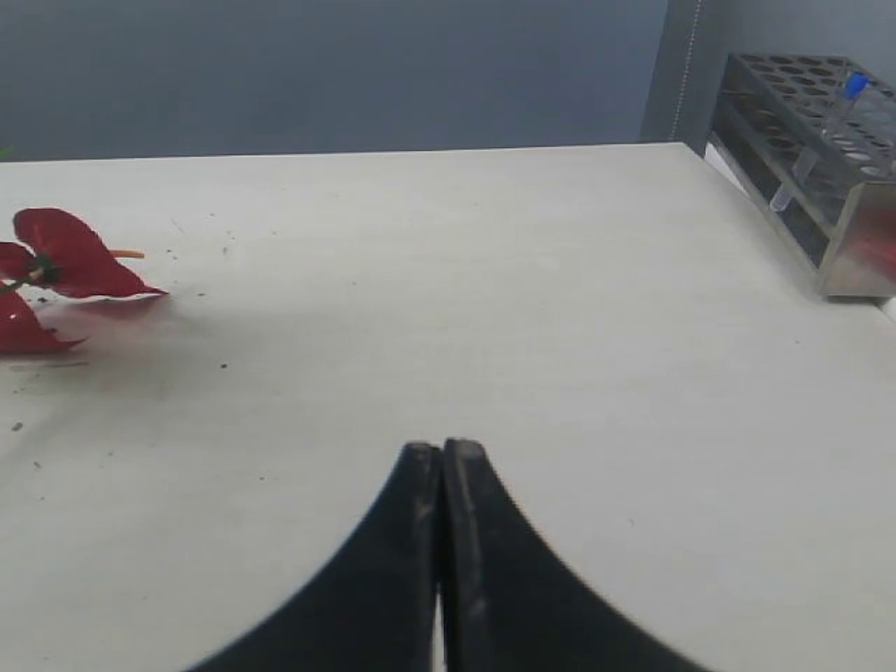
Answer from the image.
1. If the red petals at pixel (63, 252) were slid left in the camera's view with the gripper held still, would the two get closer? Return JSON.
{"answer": "no"}
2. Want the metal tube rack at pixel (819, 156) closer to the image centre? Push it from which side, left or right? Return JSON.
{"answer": "right"}
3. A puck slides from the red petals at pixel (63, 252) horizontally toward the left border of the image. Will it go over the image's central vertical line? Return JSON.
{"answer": "no"}
